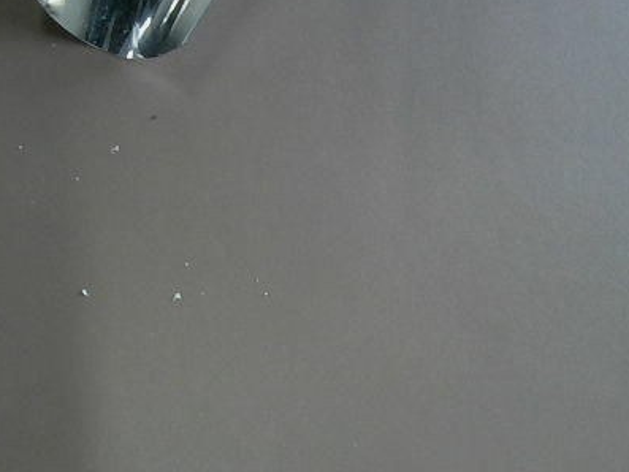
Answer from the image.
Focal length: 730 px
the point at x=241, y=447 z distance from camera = 32cm
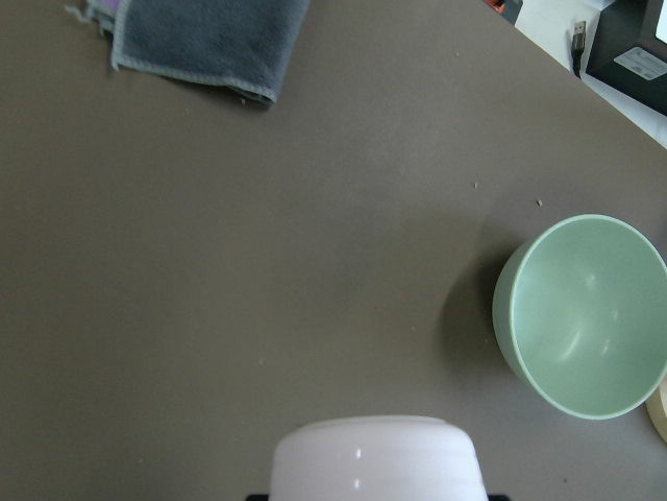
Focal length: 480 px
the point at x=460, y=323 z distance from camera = 36cm
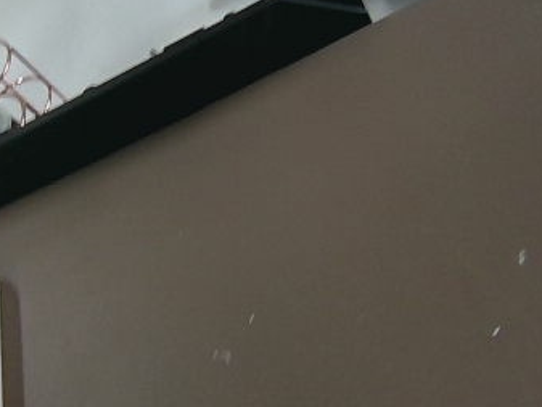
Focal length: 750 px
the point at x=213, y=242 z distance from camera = 50cm
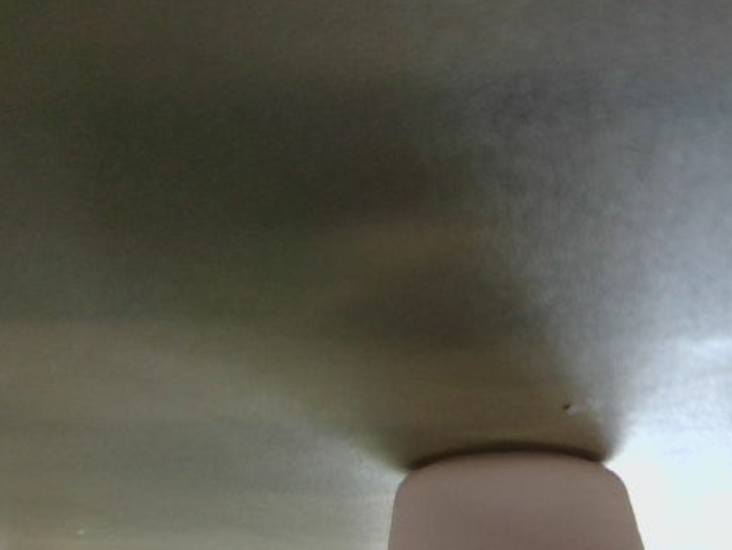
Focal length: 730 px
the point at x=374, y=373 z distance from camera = 12cm
